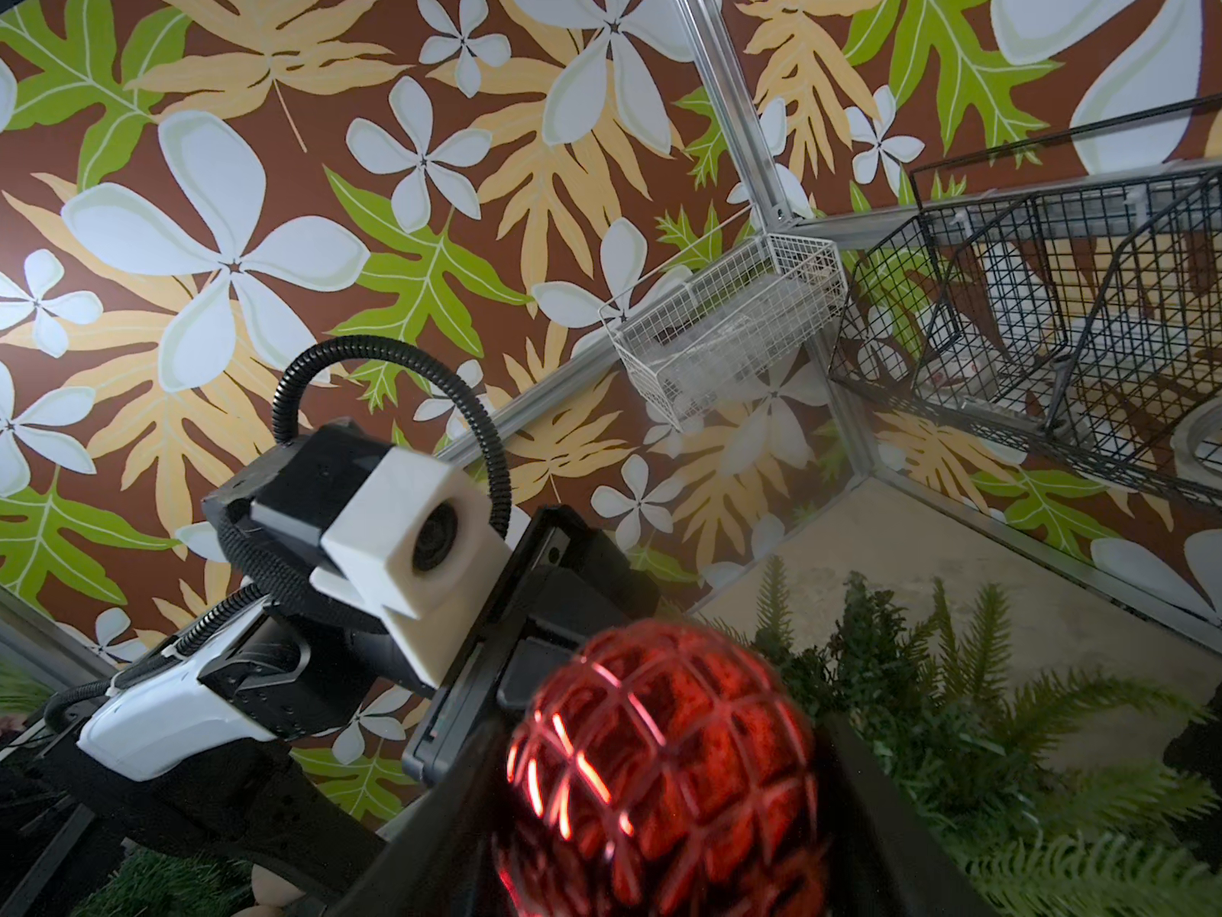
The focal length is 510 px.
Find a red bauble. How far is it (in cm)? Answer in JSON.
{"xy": [661, 778], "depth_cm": 6.7}
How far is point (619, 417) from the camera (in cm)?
75.3
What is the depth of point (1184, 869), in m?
0.132
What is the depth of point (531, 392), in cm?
68.2
